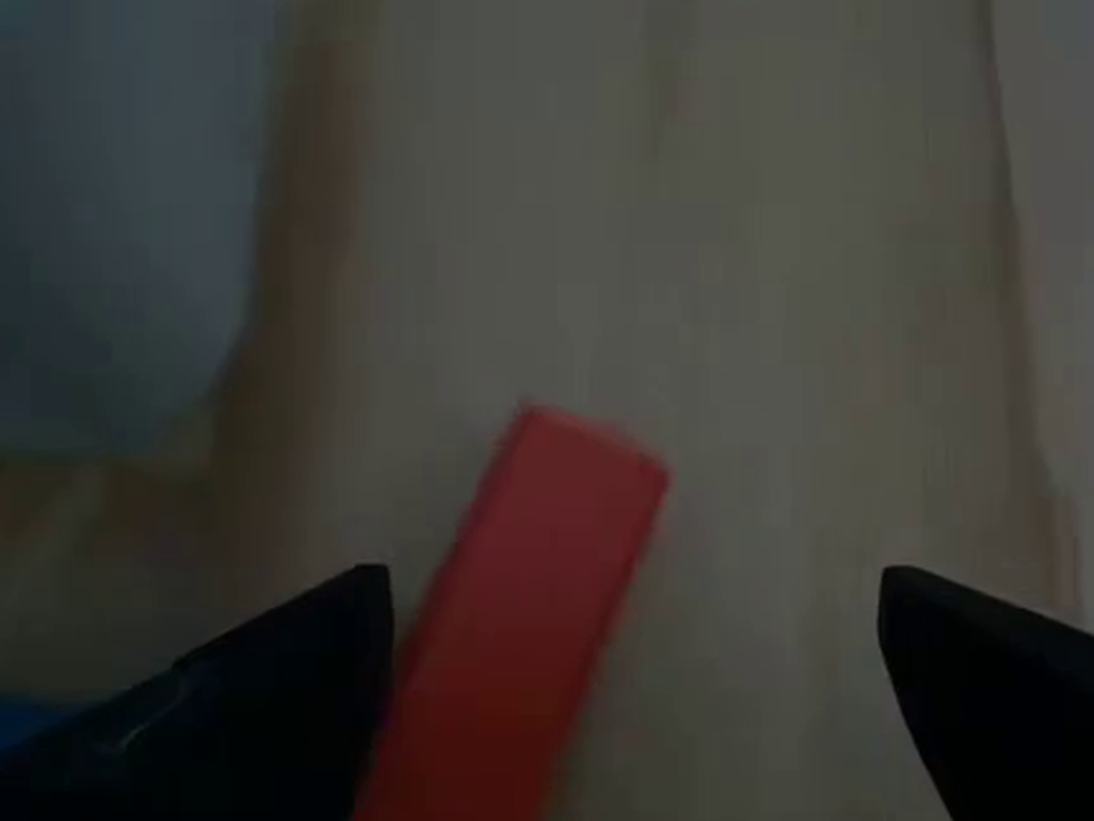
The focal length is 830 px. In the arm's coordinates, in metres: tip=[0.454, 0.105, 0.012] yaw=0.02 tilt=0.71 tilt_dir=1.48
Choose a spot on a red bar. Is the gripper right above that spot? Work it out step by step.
Red bar: pixel (487, 794)
Going straight down, the gripper lands at: (619, 624)
Offset right in the picture: about -0.019 m
Offset up in the picture: about -0.024 m
Picture right, in the arm's axes = (cos(yaw), sin(yaw)) = (cos(0.02), sin(0.02)) = (1.000, 0.020)
Picture up, in the arm's axes = (-sin(yaw), cos(yaw)) = (-0.020, 1.000)
Move = offset right * picture right + offset up * picture up = -0.019 * (1.000, 0.020) + (-0.024) * (-0.020, 1.000) = (-0.019, -0.024) m
New position = tip + move = (0.454, 0.105) + (-0.019, -0.024) = (0.435, 0.081) m
Distance to move = sqrt((-0.019)^2 + (-0.024)^2) = 0.031 m
Lined up (within 0.02 m)? 0.031 >= 0.02, so no
